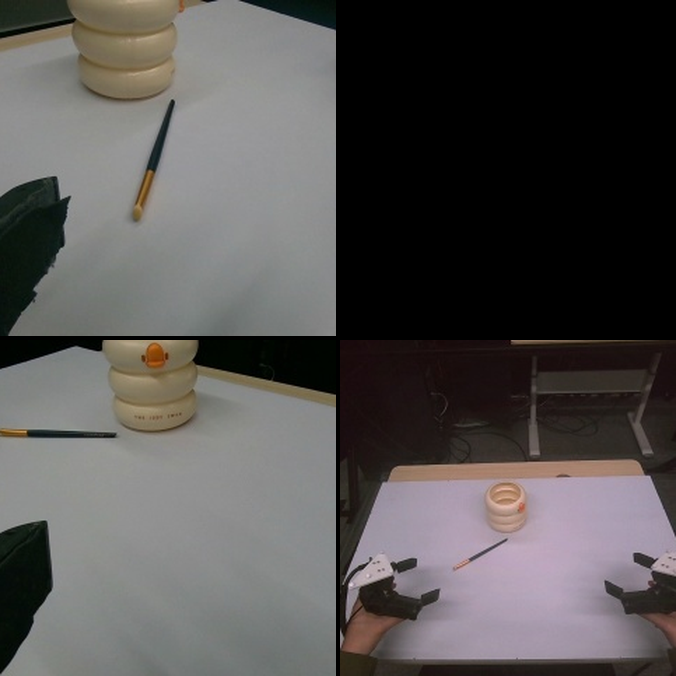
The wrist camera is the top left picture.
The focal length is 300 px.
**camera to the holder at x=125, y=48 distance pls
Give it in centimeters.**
about 27 centimeters

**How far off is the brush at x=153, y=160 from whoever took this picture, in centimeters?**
about 24 centimeters

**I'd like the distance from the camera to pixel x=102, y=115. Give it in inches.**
about 12 inches

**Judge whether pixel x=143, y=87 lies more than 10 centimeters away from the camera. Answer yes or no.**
yes

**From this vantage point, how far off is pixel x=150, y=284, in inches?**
about 7 inches

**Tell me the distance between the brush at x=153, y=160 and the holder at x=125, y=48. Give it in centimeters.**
about 11 centimeters

